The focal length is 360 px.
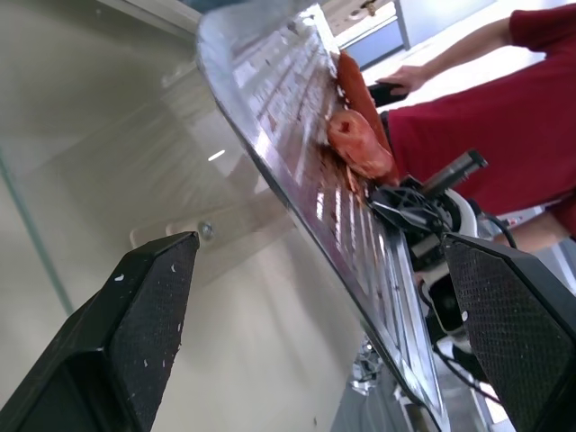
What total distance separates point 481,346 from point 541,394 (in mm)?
21

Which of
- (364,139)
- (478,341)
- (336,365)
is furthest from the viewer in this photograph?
(336,365)

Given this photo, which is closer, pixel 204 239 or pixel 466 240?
pixel 466 240

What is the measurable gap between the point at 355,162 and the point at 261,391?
0.481 ft

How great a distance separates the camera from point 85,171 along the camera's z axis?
162 millimetres

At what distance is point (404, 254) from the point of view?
0.680ft

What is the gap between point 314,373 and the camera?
278 millimetres

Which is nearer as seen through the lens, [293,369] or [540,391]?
[540,391]

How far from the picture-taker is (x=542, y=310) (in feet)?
0.208

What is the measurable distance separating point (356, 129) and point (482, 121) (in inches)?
32.62

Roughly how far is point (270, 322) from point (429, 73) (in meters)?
0.876

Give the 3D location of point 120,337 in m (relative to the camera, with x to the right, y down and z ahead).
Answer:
(-0.029, 0.021, 0.060)

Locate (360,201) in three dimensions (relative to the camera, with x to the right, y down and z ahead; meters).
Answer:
(0.036, -0.008, 0.180)

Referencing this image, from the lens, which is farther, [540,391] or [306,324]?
[306,324]

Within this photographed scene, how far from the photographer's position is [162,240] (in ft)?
0.296

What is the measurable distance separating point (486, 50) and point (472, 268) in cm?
102.7

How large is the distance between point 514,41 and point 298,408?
1.031 m

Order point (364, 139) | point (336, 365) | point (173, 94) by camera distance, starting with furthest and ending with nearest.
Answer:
point (336, 365), point (173, 94), point (364, 139)

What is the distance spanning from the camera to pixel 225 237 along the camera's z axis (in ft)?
0.781

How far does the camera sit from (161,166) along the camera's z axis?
208mm

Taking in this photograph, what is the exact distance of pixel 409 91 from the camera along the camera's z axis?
35.90 inches

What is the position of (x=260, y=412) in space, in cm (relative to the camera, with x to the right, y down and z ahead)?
(-1.7, 11.5, 20.7)

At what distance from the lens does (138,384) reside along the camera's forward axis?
6.4 centimetres
